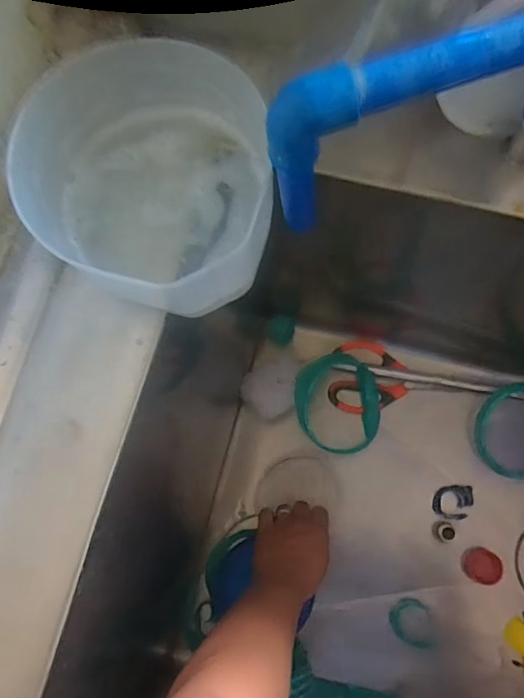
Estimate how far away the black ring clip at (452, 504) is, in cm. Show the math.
Opposite edges: (431, 502), (474, 502)
Actual size ≈ 5.5 cm
Size in pixels = 474 - 431 = 43 px
Focal length ≈ 500 px
Depth = focal length × actual size / size in pixels = 500 × 5.5 / 43 = 64.0 cm
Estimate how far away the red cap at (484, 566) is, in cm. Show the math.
Opposite edges: (460, 566), (503, 566)
Actual size ≈ 5.3 cm
Size in pixels = 503 - 460 = 43 px
Depth = focal length × actual size / size in pixels = 500 × 5.3 / 43 = 61.6 cm
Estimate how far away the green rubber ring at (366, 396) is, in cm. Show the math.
Opposite edges: (337, 352), (337, 454)
Actual size ≈ 13.3 cm
Size in pixels = 454 - 352 = 102 px
Depth = focal length × actual size / size in pixels = 500 × 13.3 / 102 = 65.2 cm
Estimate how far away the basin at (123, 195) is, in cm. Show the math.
Opposite edges: (159, 37), (159, 310)
Actual size ≈ 16.0 cm
Size in pixels = 310 - 37 = 273 px
Depth = focal length × actual size / size in pixels = 500 × 16.0 / 273 = 29.3 cm
